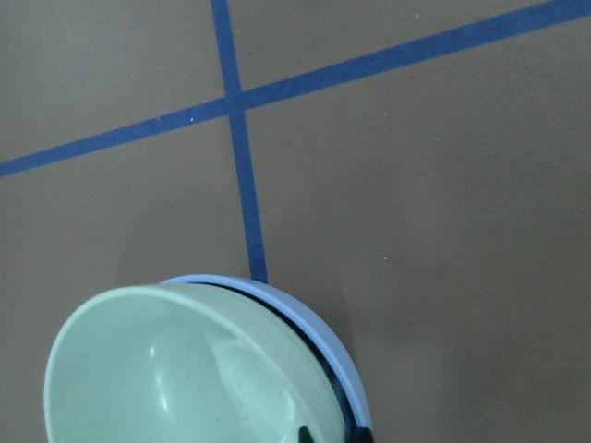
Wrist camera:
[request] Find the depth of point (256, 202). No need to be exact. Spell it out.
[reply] Nine inches.
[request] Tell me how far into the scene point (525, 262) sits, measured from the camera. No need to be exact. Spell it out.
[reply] Seven inches.
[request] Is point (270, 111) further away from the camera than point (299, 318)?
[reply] Yes.
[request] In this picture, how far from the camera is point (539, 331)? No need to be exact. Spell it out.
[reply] Seven inches.
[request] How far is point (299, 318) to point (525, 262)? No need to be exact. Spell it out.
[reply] Four inches.
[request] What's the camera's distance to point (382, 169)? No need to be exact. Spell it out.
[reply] Eight inches.
